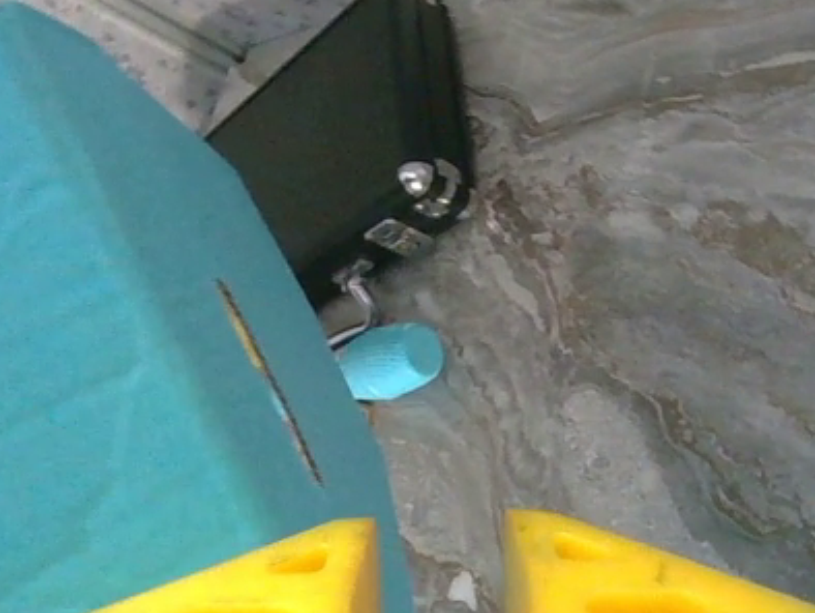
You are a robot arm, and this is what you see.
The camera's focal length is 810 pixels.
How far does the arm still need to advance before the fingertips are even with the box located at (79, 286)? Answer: 0.034 metres
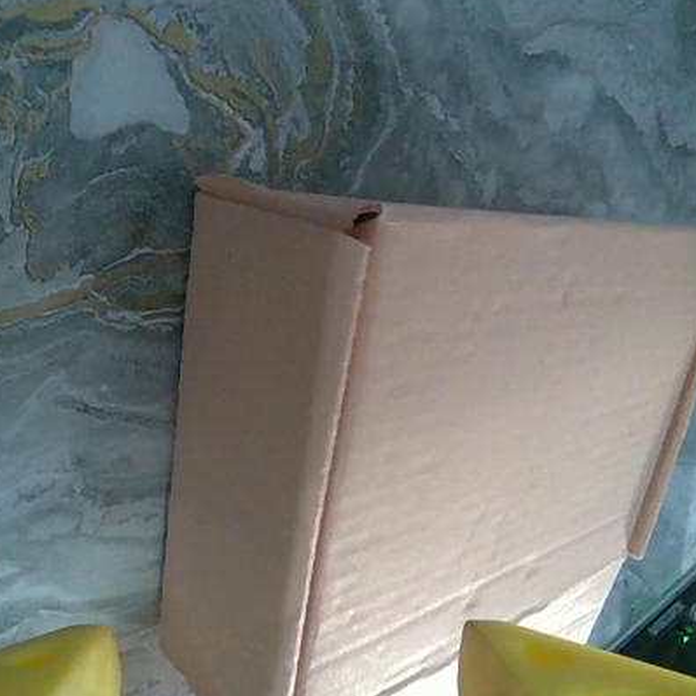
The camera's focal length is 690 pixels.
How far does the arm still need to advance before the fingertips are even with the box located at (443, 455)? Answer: 0.042 metres
